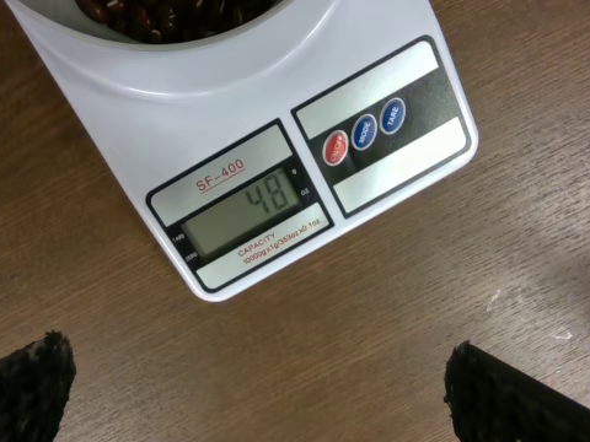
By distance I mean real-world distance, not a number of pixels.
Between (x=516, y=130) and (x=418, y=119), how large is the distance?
0.063 metres

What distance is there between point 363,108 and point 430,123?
0.033 metres

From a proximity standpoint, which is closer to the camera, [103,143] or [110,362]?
[103,143]

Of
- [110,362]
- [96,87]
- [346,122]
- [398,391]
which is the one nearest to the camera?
[96,87]

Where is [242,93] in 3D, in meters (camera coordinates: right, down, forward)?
(-0.022, -0.053, 0.166)

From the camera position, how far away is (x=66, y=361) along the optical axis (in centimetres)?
9.5

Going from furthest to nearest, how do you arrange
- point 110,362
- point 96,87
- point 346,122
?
point 110,362 → point 346,122 → point 96,87

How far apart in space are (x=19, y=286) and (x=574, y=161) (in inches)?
11.45

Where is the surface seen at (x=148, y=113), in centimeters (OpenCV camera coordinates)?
(-6.1, -4.4, 16.1)

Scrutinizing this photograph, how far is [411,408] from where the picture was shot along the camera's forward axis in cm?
22.6

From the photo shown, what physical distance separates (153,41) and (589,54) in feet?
0.686

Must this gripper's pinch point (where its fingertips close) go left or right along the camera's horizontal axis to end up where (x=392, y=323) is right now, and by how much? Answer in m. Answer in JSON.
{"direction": "right", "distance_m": 0.059}

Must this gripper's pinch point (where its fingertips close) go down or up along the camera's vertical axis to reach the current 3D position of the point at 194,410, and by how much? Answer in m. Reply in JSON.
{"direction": "down", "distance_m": 0.069}

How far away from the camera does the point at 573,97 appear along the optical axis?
209 millimetres

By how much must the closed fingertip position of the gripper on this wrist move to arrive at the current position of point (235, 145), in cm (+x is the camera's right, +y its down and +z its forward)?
(-1.8, -6.6, 7.6)

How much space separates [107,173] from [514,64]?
20.7 centimetres

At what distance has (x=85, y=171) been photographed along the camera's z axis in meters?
0.186

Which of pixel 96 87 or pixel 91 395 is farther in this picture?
pixel 91 395

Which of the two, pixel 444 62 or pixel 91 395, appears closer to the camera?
pixel 444 62

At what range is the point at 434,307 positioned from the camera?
219mm

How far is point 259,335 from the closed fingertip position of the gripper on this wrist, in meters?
0.118

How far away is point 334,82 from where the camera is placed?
17.2 cm

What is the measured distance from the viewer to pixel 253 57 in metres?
0.152

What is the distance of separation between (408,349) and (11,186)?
0.721 ft

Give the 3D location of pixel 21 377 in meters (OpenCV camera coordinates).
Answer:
(-0.055, 0.032, 0.076)

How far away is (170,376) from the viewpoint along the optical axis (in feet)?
0.677

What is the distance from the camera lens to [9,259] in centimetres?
18.8
